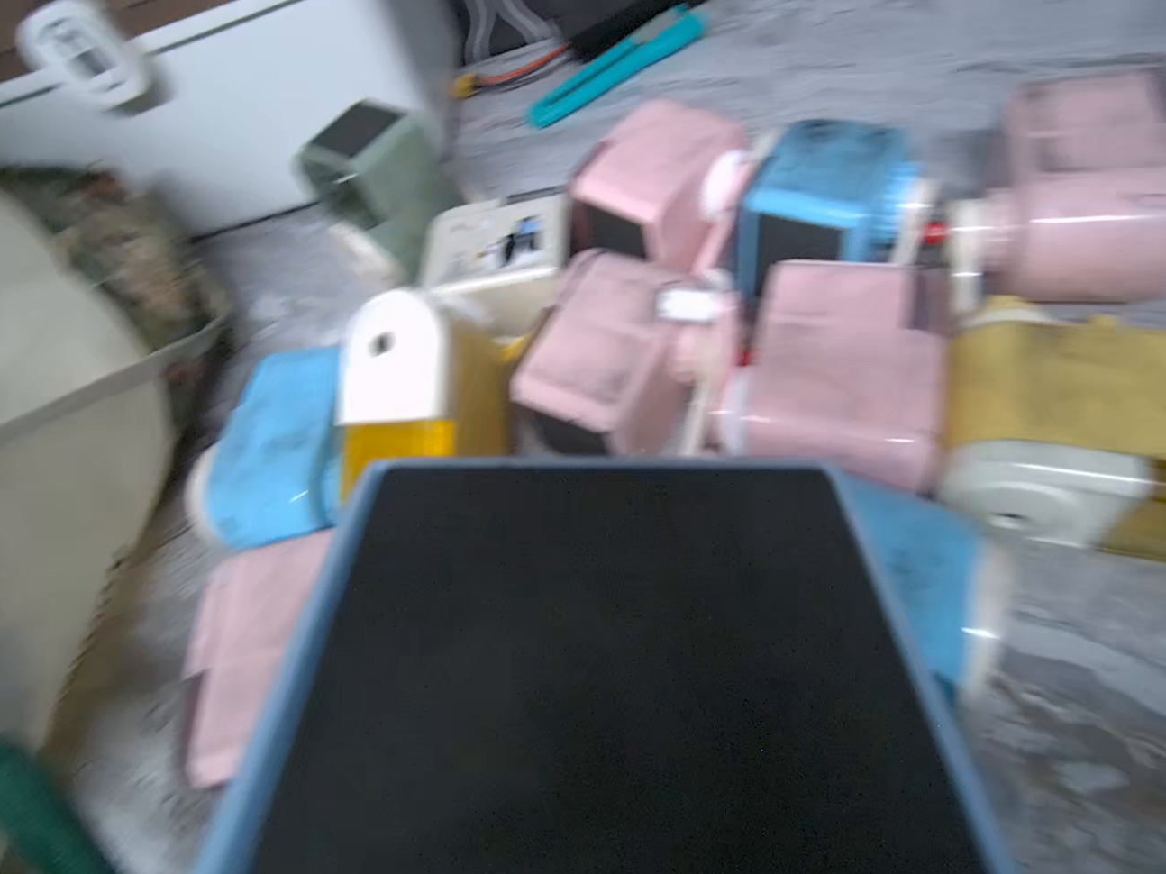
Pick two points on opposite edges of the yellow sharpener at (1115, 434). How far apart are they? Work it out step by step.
True size ≈ 7.0 cm
Edges: (1096, 548), (1134, 328)
Apparent size = √((1134 − 1096)² + (548 − 328)²) = 223 px
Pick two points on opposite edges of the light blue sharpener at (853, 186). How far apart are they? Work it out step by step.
True size ≈ 8.5 cm
Edges: (737, 222), (919, 167)
Apparent size = √((919 − 737)² + (222 − 167)²) = 190 px
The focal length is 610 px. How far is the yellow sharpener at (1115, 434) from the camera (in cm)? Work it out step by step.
Depth = focal length × true size ÷ apparent size = 610 × 7.0 ÷ 223 = 19.1 cm
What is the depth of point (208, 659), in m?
0.22
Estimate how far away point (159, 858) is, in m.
0.24
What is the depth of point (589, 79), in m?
0.45
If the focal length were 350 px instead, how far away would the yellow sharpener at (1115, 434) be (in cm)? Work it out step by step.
Depth = focal length × true size ÷ apparent size = 350 × 7.0 ÷ 223 = 11.0 cm
